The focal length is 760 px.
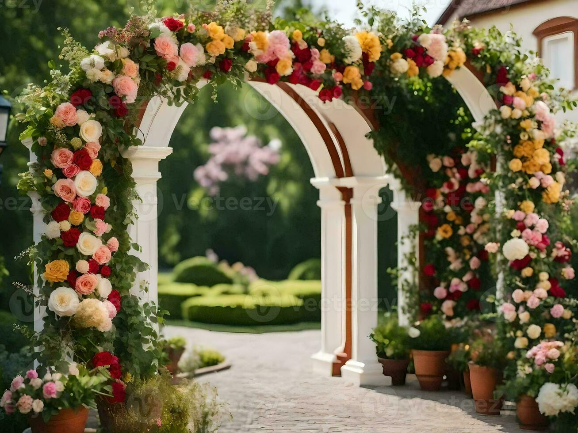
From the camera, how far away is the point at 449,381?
837 centimetres

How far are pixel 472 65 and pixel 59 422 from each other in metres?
4.77

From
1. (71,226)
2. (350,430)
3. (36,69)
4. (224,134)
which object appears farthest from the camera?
(224,134)

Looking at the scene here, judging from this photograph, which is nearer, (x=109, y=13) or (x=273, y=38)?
(x=273, y=38)

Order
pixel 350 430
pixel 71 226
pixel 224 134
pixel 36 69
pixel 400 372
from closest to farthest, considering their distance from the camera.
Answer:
pixel 71 226, pixel 350 430, pixel 400 372, pixel 36 69, pixel 224 134

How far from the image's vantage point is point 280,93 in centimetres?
845

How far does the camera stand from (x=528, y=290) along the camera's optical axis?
7.01m

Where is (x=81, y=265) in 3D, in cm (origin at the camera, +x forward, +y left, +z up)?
(545, 148, -35)

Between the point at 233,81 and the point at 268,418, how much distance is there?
122 inches

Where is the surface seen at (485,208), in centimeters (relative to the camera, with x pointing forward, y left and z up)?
(825, -214, 8)

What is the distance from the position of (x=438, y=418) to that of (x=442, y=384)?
64.5 inches

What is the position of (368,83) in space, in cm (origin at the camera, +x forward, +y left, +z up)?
(697, -73, 122)

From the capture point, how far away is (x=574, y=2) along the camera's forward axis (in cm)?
1342

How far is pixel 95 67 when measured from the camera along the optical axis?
5.51m

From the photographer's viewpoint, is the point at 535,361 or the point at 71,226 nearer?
the point at 71,226

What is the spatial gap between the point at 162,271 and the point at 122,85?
17249mm

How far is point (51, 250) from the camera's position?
5.49 meters

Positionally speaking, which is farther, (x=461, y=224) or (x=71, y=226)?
(x=461, y=224)

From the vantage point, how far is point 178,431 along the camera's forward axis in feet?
18.5

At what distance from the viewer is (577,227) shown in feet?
24.9

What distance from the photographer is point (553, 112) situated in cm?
743

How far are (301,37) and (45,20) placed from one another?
6547 millimetres

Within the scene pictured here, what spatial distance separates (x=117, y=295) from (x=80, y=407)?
0.86 meters
